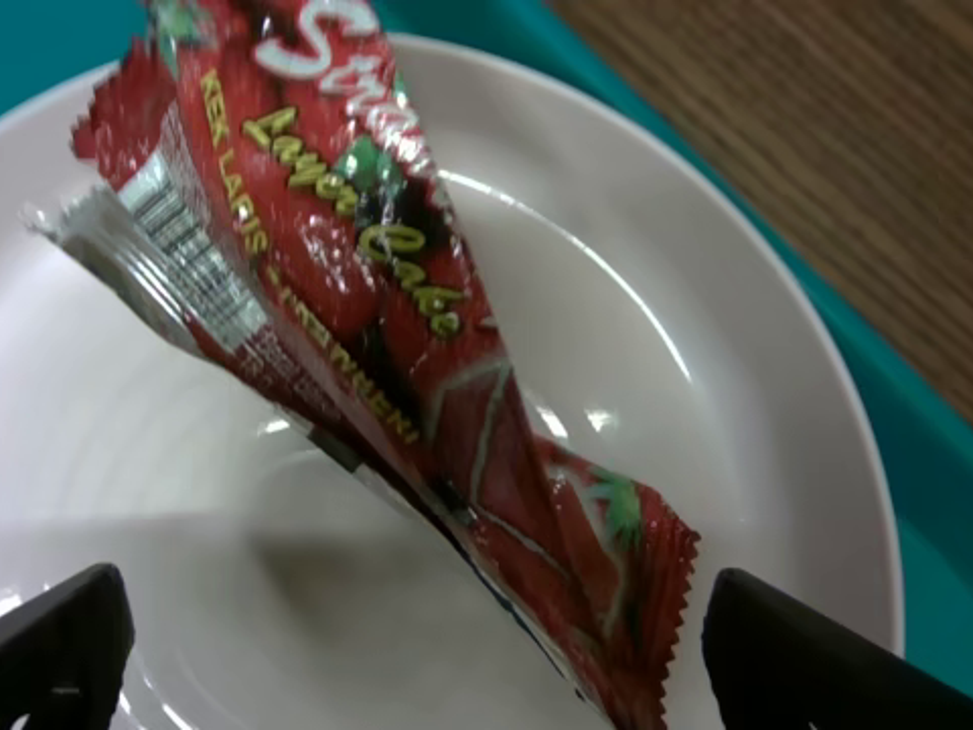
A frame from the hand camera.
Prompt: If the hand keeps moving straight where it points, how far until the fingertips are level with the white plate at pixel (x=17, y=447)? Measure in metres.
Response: I'd say 0.030m.

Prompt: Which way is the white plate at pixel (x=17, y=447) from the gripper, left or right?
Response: Left, no doubt.

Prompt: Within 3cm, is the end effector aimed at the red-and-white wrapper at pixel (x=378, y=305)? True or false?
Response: False

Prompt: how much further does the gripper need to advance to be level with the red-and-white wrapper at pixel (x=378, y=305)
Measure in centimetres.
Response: The red-and-white wrapper at pixel (x=378, y=305) is 0.9cm ahead.

